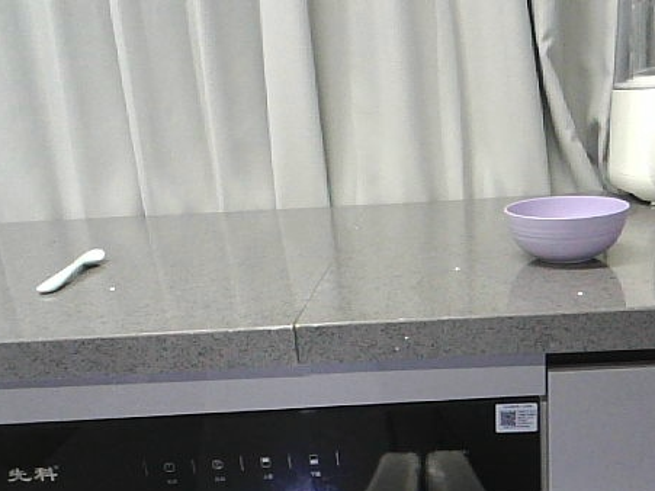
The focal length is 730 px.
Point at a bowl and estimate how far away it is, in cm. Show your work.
Pixel: (559, 228)
Edges: (511, 229), (620, 229)
Apparent size = 620 - 511 = 109 px
Physical size ≈ 11.3 cm
Distance from the camera = focal length × physical size / apparent size = 730 × 11.3 / 109 = 75.7 cm
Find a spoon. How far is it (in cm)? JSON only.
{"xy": [92, 257], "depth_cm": 92.4}
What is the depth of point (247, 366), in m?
0.666
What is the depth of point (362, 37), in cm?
120.0
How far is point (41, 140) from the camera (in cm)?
126.0
